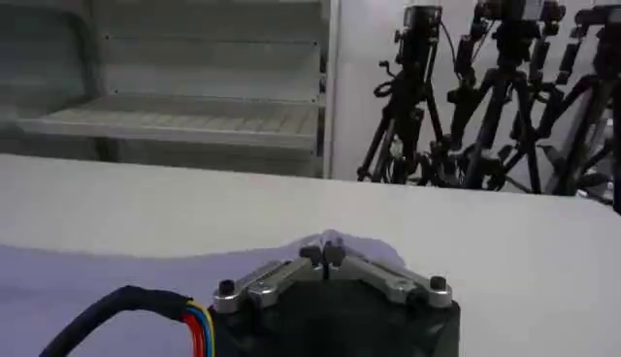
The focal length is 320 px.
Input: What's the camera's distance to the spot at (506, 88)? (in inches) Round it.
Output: about 35 inches
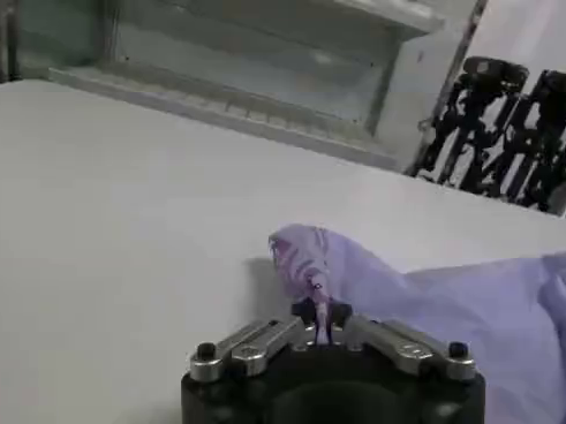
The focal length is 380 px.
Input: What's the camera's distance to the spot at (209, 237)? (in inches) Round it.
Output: about 12 inches
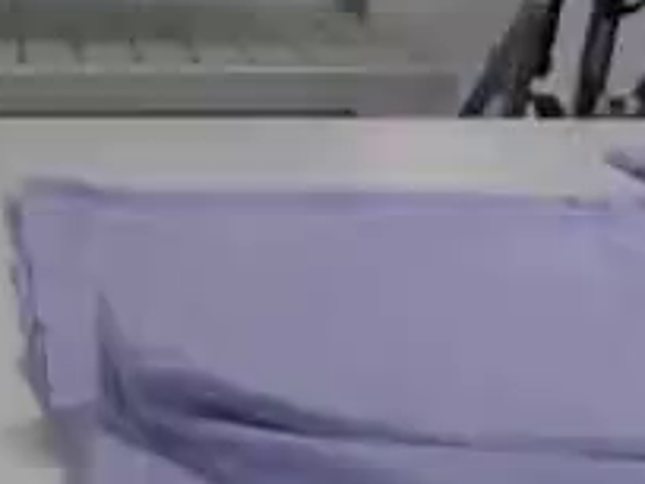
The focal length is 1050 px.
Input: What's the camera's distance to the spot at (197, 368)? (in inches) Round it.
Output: about 13 inches
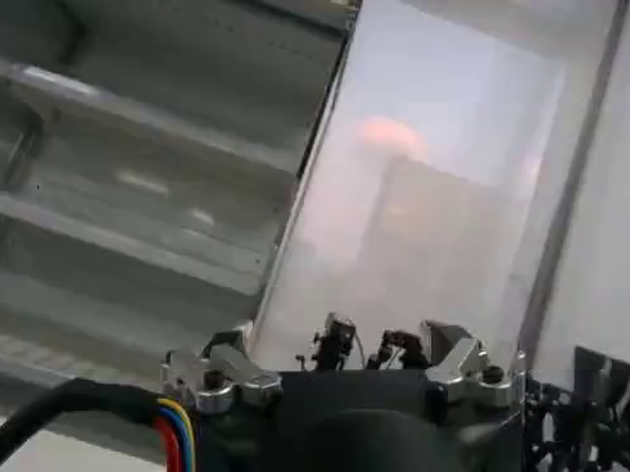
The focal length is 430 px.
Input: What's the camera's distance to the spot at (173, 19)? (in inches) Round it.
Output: about 52 inches
